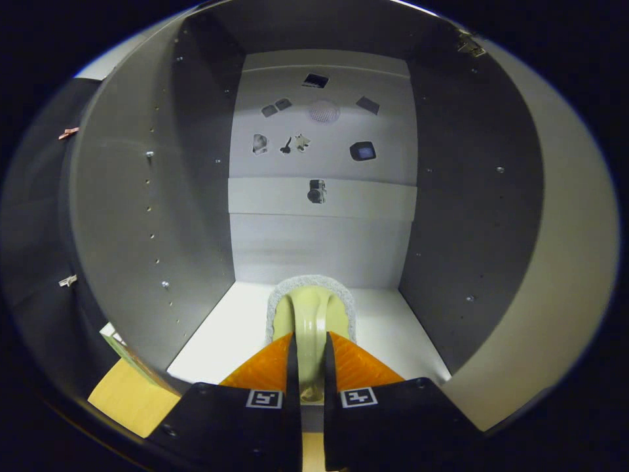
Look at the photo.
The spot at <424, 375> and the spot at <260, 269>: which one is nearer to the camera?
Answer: The spot at <424, 375>
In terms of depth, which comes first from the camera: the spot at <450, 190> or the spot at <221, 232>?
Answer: The spot at <450, 190>
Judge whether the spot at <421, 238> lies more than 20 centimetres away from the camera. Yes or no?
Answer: Yes
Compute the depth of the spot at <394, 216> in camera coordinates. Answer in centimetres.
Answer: 37.6 centimetres
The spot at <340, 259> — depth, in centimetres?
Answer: 40.2 centimetres
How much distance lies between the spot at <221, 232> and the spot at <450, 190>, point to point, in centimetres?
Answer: 37.2 centimetres
